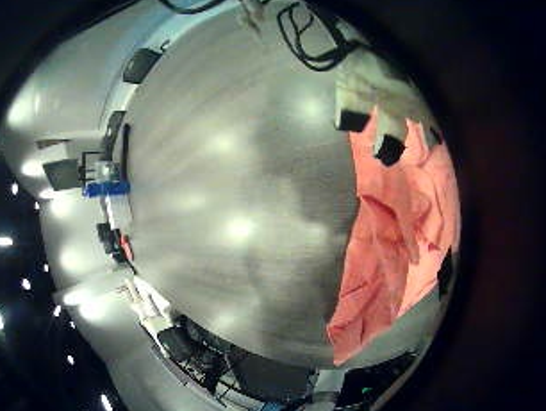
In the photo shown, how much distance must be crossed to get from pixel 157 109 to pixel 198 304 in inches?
26.48

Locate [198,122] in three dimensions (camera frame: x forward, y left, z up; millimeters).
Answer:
(240, 144, 191)

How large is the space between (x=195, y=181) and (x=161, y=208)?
183mm

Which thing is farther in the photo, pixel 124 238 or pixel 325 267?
pixel 124 238

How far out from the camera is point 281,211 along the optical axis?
0.677 feet

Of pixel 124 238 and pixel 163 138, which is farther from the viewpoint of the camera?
pixel 124 238

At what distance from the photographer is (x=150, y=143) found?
1.016ft

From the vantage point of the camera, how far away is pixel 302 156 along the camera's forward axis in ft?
0.630

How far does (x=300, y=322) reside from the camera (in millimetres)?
203

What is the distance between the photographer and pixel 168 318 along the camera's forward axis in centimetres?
72.2

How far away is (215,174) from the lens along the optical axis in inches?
9.33

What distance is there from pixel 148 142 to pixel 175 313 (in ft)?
4.967

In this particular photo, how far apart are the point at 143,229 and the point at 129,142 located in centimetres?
49.0

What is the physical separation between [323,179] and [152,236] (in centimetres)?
54.9

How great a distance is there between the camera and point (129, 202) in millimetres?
416

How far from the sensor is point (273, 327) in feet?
0.720

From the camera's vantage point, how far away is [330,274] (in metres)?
0.188

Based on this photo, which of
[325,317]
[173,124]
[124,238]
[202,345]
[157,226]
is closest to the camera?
[325,317]

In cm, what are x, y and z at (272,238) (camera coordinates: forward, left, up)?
(21.3, 0.0, -5.2)

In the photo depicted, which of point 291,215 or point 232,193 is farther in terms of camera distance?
point 232,193

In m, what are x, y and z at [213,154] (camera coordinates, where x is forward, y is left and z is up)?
(0.235, 0.108, 0.103)

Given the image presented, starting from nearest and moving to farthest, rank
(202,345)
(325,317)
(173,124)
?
(325,317) → (173,124) → (202,345)

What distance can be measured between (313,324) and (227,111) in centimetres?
42.3
